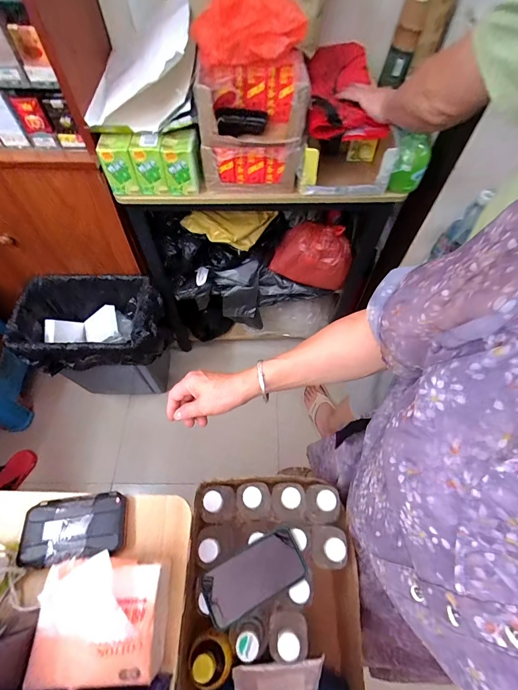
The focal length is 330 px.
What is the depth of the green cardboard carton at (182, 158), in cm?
73.7
